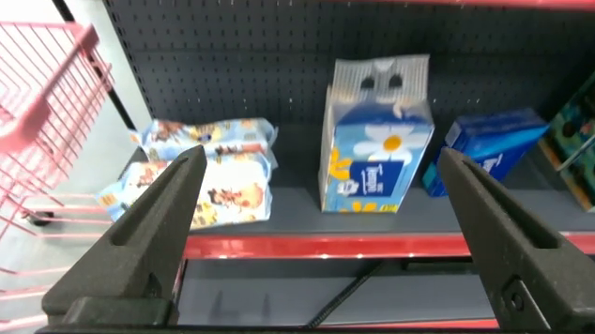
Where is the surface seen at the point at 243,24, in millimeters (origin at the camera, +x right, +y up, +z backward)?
(-93, 247, -539)

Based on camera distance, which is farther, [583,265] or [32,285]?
[32,285]

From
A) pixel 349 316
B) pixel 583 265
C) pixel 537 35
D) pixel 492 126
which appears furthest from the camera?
pixel 349 316

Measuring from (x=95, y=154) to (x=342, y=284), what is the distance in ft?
3.42

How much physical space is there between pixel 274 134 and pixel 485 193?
0.46 meters

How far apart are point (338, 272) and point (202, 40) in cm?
68.0

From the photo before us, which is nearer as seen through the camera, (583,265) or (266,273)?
(583,265)

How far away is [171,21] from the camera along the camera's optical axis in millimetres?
534

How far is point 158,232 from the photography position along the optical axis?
0.09 metres

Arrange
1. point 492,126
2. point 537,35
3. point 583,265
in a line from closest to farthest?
point 583,265 → point 492,126 → point 537,35

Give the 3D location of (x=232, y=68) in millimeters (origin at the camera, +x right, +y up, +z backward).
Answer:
(-125, 191, -601)

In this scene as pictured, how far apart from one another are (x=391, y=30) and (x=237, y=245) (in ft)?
1.50

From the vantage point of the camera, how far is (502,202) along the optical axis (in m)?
0.10

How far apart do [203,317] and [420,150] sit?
690 mm

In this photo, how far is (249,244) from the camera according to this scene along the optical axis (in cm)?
51.4

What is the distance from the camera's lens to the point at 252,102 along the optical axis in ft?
2.17

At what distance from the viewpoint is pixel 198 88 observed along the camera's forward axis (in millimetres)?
637

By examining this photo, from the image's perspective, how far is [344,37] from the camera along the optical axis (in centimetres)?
55.6

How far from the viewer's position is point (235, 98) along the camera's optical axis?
656 mm

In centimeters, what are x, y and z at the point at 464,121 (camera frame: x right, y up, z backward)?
(26.2, 7.1, -48.5)

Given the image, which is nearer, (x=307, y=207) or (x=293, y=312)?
(x=307, y=207)

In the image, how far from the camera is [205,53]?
1.899 feet

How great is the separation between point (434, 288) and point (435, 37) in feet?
2.17
